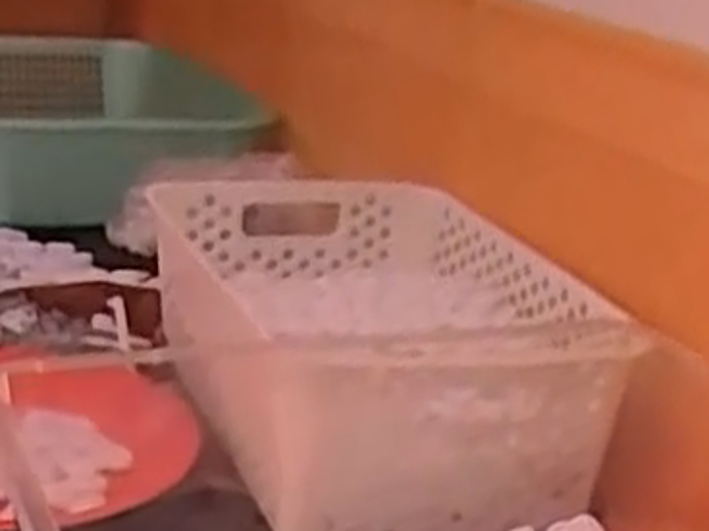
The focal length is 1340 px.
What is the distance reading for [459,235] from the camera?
0.879 m

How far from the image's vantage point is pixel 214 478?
2.233ft

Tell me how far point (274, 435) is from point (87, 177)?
47.3 cm

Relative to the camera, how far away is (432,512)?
26.05 inches

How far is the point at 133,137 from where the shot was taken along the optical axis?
1.031 meters

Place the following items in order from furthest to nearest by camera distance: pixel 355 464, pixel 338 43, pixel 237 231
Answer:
pixel 338 43 → pixel 237 231 → pixel 355 464

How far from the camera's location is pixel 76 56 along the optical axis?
4.469 feet

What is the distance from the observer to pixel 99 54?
136.9 cm

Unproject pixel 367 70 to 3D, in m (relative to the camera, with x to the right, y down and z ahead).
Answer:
(0.012, -0.179, 1.243)

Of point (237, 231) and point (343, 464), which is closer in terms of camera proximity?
point (343, 464)

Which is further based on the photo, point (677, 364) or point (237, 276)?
point (237, 276)

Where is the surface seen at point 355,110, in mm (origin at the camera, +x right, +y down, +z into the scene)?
(1, -148, 1291)

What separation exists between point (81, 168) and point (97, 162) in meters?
0.019

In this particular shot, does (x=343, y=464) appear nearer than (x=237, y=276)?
Yes

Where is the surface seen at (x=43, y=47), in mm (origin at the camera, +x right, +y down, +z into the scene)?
(-305, -213, 1335)

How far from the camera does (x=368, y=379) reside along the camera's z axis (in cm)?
62.5

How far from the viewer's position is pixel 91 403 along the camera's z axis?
28.01 inches

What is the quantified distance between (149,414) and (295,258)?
8.72 inches

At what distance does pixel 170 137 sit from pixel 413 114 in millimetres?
329

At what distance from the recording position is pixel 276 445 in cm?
65.4

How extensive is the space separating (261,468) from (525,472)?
0.133 metres

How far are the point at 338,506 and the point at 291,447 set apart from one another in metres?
0.038

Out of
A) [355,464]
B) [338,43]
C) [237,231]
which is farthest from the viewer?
[338,43]
